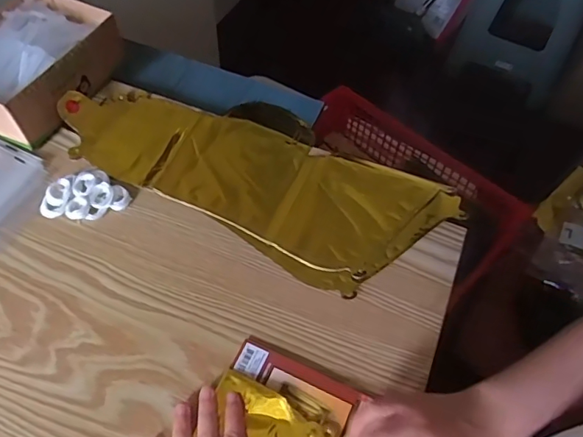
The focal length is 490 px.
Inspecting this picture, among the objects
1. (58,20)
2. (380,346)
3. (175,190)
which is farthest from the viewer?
(58,20)

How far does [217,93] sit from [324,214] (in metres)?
0.27

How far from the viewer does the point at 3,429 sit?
0.40m

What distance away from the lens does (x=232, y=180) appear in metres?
0.55

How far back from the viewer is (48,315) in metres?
0.46

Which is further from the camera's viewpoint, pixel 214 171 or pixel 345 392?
pixel 214 171

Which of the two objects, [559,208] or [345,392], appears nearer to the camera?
[345,392]

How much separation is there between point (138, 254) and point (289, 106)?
0.31 m

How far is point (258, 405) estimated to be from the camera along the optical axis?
0.41 meters

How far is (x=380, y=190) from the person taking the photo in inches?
21.68

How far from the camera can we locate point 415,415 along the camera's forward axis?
14.34 inches

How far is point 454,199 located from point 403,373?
0.21 metres

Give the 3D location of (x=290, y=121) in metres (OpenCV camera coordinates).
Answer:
(-0.001, -0.123, 0.621)

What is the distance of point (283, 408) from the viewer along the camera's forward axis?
40.7 centimetres

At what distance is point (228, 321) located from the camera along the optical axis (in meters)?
0.46

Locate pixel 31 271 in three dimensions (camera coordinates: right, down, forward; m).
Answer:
(-0.255, 0.052, 0.482)

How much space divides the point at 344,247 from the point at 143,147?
0.26 metres

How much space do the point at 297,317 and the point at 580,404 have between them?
0.24 meters

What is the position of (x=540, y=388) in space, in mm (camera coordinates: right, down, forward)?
(200, 137, 394)

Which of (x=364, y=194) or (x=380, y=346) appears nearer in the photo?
(x=380, y=346)

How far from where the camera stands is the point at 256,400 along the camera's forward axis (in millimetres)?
413

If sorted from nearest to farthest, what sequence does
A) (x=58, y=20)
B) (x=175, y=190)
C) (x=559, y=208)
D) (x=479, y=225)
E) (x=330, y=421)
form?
(x=330, y=421) → (x=175, y=190) → (x=58, y=20) → (x=479, y=225) → (x=559, y=208)

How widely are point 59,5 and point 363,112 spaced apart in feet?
2.05
